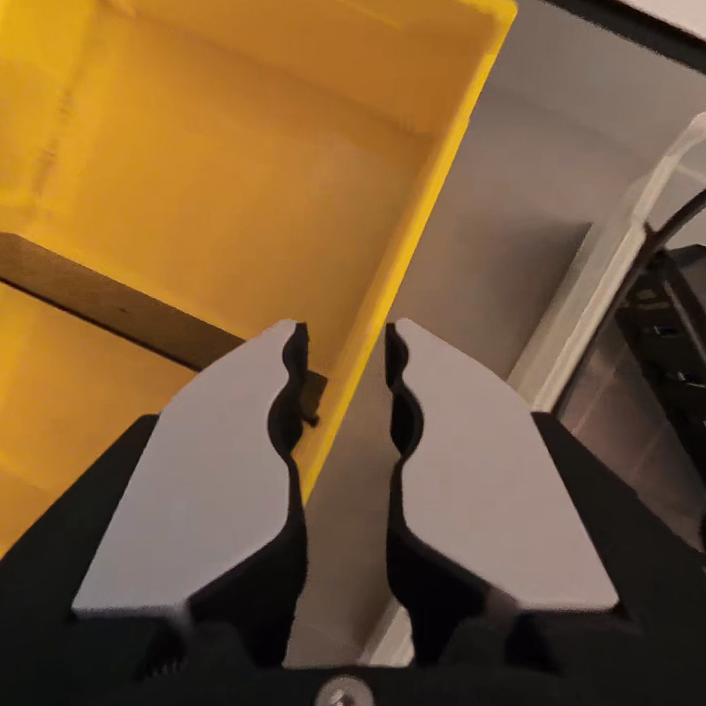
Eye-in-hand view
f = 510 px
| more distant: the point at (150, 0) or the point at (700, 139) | The point at (150, 0) |
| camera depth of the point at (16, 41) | 0.228 metres |
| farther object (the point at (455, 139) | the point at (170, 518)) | The point at (455, 139) |
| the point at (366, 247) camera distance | 0.256 metres |
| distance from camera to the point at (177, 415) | 0.095 metres |
